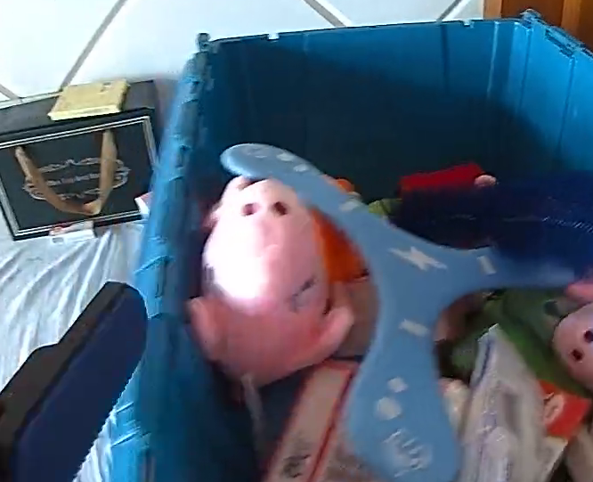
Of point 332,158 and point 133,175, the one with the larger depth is point 133,175.
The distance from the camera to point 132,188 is 0.728 m.
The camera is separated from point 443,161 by 0.639 m.
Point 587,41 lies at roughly 0.701 m from the camera.
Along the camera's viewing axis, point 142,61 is 0.747 m out.
